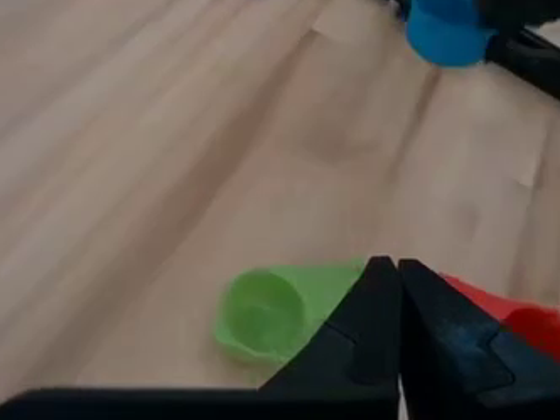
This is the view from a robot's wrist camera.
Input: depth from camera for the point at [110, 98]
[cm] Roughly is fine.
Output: 45 centimeters
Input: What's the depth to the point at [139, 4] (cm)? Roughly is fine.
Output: 52 centimeters
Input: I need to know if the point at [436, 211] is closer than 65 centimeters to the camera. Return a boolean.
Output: true
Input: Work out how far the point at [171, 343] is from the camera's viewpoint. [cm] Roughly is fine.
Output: 36 centimeters
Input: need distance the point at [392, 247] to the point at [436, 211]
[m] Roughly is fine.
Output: 0.06 meters
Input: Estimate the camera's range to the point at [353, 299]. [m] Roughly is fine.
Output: 0.08 meters
